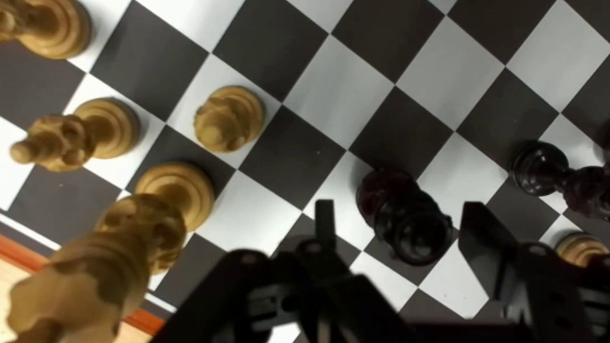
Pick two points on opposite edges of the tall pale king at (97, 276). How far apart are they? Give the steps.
True size ≈ 2.7 cm
Endpoints: (68, 242), (129, 313)
Apparent size = √((129 − 68)² + (313 − 242)²) = 94 px
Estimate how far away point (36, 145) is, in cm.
13.2
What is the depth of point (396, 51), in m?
0.195
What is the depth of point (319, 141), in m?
0.203
